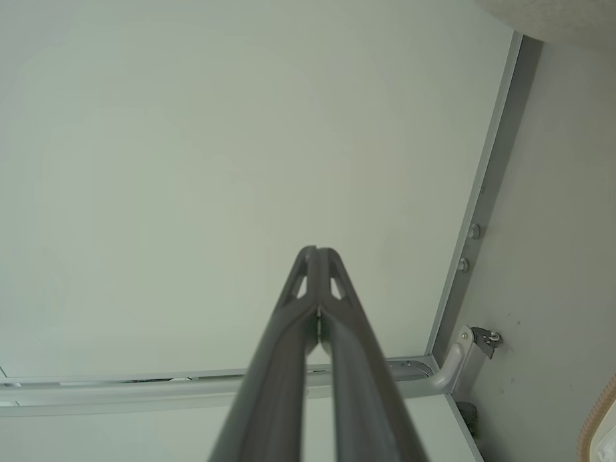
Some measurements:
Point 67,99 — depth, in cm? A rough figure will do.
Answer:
Depth: 55cm.
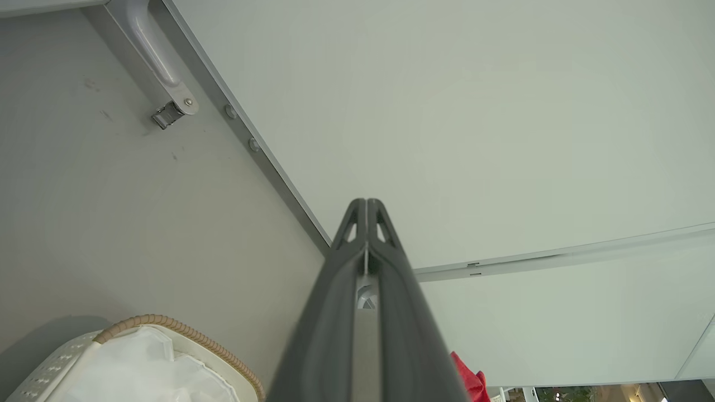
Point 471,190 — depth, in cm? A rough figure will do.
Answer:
Depth: 68cm.
